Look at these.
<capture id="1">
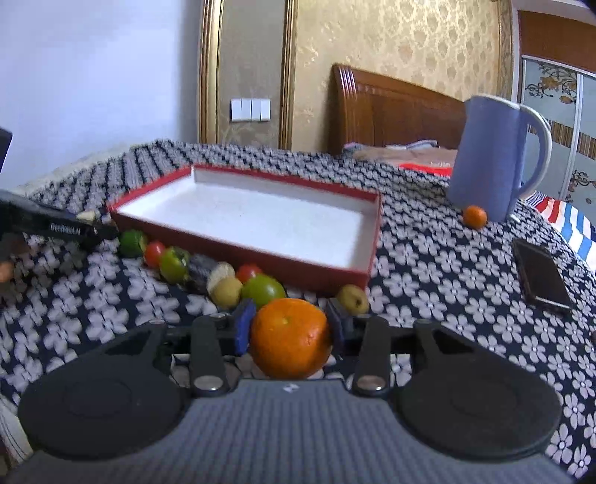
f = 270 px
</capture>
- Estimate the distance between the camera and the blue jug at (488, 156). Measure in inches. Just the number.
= 15.5
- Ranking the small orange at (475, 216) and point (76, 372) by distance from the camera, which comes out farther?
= small orange at (475, 216)
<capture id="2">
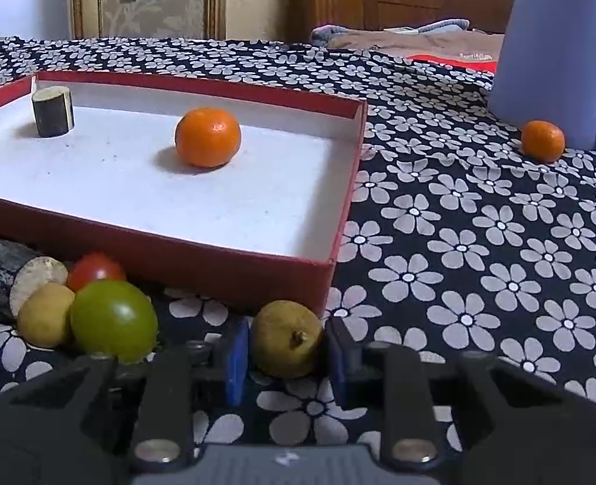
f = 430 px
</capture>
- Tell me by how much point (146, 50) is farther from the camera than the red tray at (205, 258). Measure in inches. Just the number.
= 15.4
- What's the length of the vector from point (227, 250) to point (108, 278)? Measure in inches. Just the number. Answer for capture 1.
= 4.8
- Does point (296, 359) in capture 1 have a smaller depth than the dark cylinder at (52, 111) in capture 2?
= Yes.
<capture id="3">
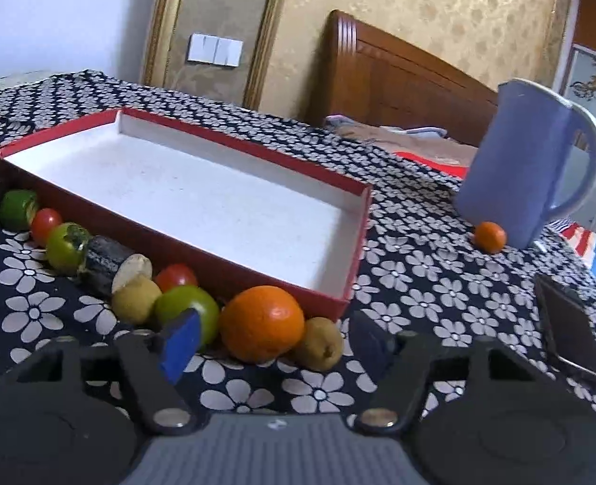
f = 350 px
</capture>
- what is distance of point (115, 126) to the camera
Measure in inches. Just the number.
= 14.9
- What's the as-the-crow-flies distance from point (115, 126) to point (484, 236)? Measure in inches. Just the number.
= 18.7
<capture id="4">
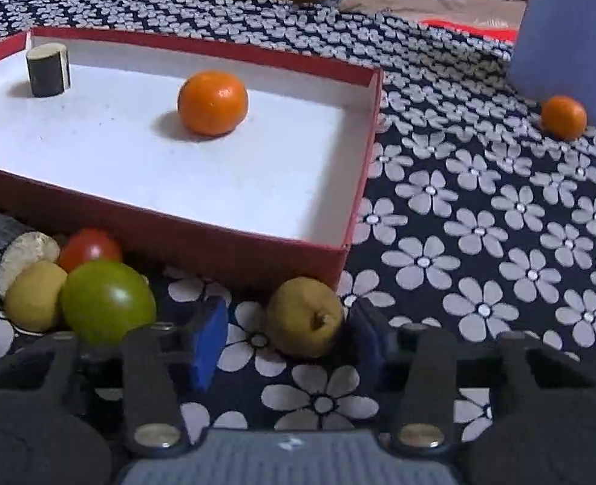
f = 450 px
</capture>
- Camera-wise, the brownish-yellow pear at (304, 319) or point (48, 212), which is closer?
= brownish-yellow pear at (304, 319)
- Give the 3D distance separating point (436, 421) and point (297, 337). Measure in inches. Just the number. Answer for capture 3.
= 4.7
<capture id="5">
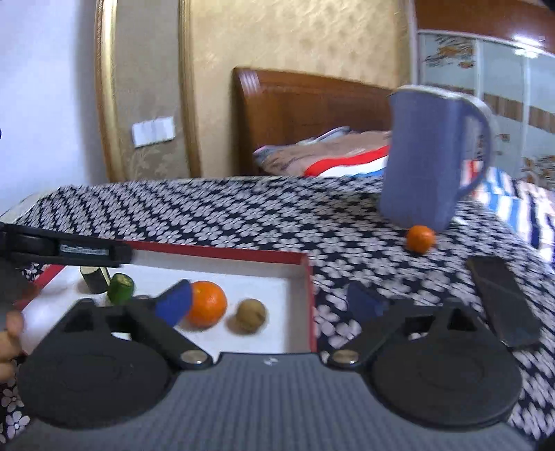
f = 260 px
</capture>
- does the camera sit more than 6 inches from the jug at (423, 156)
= Yes.
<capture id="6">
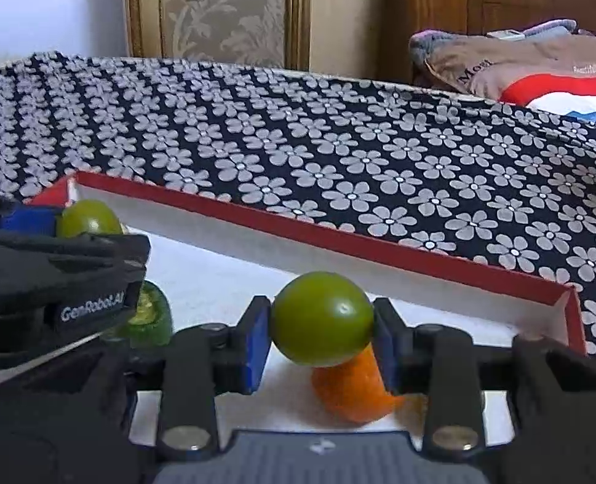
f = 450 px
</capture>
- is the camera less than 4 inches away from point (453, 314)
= No.
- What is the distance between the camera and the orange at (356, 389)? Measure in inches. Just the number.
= 6.9
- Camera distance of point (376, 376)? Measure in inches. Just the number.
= 6.9
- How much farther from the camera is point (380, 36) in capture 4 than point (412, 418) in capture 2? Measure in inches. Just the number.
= 16.6
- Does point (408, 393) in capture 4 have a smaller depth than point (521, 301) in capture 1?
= Yes.
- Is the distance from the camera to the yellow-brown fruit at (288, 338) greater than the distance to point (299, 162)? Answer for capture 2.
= No.
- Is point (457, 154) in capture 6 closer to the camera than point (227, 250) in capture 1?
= No.
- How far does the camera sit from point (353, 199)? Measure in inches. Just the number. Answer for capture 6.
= 13.0
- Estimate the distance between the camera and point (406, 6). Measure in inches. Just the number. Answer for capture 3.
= 50.0
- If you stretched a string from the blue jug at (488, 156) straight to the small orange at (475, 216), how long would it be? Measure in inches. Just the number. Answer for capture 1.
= 5.1
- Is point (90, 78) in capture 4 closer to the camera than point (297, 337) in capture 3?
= No.
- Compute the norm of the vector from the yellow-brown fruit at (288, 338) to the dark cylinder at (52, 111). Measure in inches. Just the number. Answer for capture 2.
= 11.1
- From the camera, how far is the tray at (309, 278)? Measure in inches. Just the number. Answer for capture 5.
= 9.5
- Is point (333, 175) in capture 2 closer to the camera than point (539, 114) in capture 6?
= Yes.
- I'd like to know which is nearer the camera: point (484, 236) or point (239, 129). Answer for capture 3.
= point (484, 236)
